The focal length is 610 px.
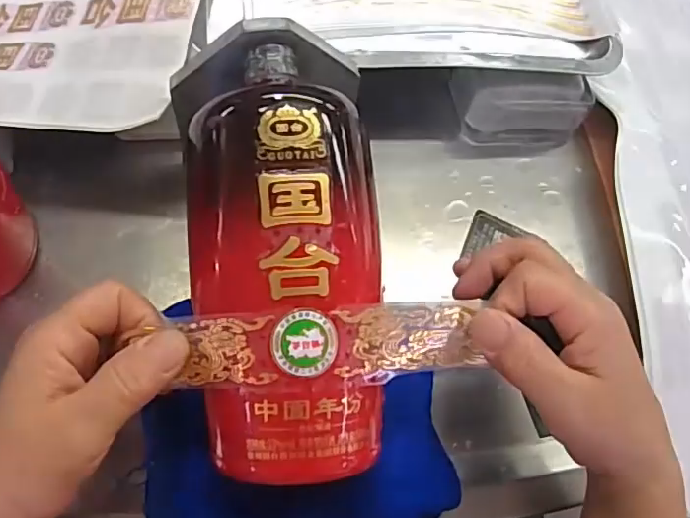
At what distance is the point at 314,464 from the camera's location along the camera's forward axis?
249 millimetres

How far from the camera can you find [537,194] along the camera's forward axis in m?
0.407

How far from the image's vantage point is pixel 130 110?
0.302 meters

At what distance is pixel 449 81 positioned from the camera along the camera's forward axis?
16.34 inches

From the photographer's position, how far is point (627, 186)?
1.290ft

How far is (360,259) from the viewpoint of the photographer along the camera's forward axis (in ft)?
0.852

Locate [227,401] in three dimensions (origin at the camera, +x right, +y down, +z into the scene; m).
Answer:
(-0.046, 0.057, 0.237)

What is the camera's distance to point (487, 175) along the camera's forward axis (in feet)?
1.325

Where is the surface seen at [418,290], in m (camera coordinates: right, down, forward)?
(0.044, 0.018, 0.363)

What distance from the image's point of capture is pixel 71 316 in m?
0.224

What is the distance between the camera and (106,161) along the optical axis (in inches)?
14.42

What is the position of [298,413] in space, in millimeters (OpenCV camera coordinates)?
(-17, 59, 228)
